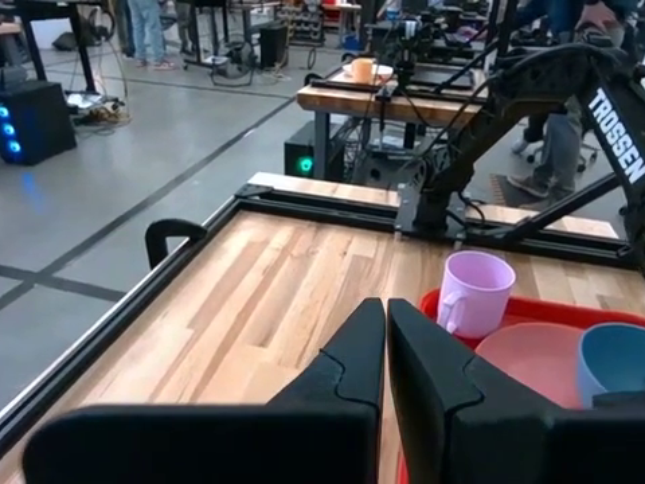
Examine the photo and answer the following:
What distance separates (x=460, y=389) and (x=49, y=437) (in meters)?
0.05

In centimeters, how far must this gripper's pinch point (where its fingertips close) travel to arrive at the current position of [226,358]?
45.8

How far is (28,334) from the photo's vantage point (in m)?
1.75

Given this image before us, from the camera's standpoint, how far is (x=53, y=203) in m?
2.69

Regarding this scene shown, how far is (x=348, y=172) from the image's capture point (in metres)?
2.54

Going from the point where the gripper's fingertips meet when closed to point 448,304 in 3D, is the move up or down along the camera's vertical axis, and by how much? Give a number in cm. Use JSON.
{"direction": "down", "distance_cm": 5.8}

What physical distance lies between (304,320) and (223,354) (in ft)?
0.38

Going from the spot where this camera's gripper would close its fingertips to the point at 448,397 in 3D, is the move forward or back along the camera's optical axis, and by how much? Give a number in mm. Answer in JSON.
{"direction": "back", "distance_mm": 48}

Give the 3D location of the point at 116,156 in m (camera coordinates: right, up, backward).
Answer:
(-1.540, 0.640, -3.355)

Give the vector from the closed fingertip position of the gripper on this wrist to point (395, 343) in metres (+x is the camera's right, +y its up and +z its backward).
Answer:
(-0.002, -0.001, 0.021)

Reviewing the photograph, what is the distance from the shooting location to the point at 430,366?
69 mm

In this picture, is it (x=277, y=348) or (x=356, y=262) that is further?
(x=356, y=262)

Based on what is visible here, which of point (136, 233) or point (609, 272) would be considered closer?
point (609, 272)

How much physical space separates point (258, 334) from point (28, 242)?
2.25 metres

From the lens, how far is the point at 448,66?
2.02 m

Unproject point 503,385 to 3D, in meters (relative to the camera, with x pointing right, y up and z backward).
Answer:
(0.027, -0.021, -0.063)

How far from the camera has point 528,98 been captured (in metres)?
0.47

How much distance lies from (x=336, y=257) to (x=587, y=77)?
441 mm

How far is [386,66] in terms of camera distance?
1.98 m

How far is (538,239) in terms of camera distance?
30.26 inches

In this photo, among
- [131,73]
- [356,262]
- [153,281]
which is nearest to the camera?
[153,281]

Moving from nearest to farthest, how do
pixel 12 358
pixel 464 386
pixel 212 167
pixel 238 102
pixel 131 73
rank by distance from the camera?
pixel 464 386 < pixel 12 358 < pixel 212 167 < pixel 238 102 < pixel 131 73

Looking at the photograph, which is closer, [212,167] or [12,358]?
[12,358]

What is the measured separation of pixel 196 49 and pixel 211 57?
20.5 centimetres

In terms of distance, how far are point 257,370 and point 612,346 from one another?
406 millimetres

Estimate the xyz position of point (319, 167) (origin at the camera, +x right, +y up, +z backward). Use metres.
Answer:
(-0.012, 0.353, -2.073)

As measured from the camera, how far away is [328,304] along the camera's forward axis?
0.62 m
